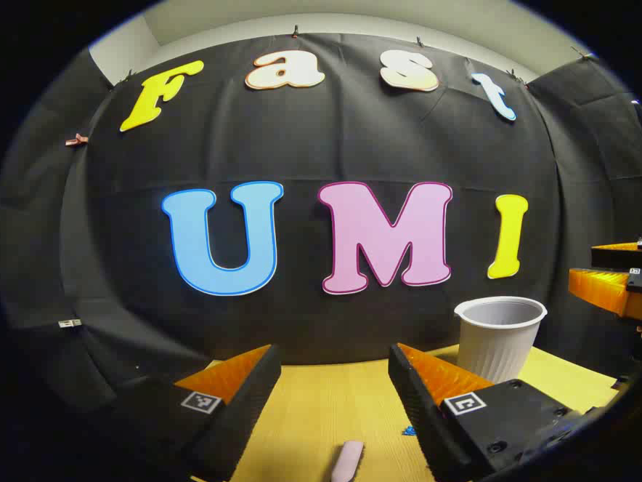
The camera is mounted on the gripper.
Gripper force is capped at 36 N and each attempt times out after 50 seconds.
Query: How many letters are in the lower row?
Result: Three letters
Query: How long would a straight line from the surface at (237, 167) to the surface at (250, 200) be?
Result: 3.7 inches
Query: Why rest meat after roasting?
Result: Resting lets the juices settle back into the meat, so less runs out when it is cut.
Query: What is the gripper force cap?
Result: 36 N
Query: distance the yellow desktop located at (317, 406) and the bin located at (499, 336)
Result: 17.4 inches
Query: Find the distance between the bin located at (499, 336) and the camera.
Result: 11.7 inches
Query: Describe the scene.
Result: A two-fingered gripper with orange pads reaches over a yellow wooden tabletop, with a pale cup-shaped container on the right and a small pinkish object near the bottom. Behind it hangs a black cloth with colorful cut-out letters reading "Fast UMI". The view is a round fisheye image with dark corners.
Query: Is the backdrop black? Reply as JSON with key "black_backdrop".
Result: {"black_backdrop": true}
